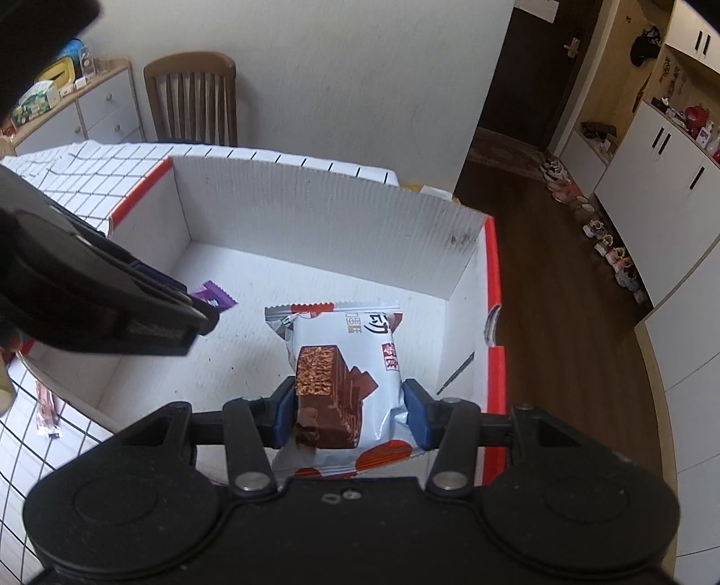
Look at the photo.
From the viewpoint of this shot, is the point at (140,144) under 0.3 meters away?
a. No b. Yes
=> a
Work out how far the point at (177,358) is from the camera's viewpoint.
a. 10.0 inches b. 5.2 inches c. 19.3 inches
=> a
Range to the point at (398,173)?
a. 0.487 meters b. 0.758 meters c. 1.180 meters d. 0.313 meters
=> c
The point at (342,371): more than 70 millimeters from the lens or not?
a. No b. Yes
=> b
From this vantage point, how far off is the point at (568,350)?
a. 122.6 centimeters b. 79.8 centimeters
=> a
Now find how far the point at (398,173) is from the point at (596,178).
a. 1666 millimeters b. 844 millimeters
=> a
